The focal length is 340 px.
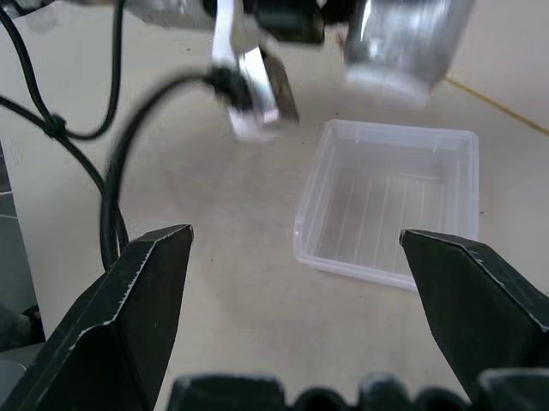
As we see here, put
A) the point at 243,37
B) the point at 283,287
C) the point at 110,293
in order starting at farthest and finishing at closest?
1. the point at 283,287
2. the point at 243,37
3. the point at 110,293

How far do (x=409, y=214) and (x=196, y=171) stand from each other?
0.596 ft

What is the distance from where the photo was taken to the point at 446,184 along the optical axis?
0.26m

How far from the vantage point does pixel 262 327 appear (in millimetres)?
223

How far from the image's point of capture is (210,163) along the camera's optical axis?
0.31m

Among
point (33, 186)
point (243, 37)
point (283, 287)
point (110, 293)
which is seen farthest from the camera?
point (33, 186)

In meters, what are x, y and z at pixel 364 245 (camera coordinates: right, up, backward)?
(0.067, -0.029, -0.241)

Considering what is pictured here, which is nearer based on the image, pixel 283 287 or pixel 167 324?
pixel 167 324

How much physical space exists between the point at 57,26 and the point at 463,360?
24.22 inches

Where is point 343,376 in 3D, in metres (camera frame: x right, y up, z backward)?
(0.044, -0.102, -0.200)

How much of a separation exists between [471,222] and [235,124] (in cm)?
17.0

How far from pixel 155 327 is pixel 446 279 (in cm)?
6.7

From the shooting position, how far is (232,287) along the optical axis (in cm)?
24.0

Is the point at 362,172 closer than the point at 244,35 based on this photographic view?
No

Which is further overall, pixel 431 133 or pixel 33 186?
pixel 33 186

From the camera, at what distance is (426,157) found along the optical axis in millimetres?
267

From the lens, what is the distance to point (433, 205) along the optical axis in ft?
0.82

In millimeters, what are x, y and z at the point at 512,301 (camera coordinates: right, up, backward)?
(45, -18, -62)

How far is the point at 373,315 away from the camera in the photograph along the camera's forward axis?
8.50 inches

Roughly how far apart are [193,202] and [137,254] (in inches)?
8.56

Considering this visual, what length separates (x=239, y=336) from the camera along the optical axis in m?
0.22

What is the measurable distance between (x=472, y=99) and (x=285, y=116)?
0.733 ft

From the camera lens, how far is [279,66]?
17.3cm
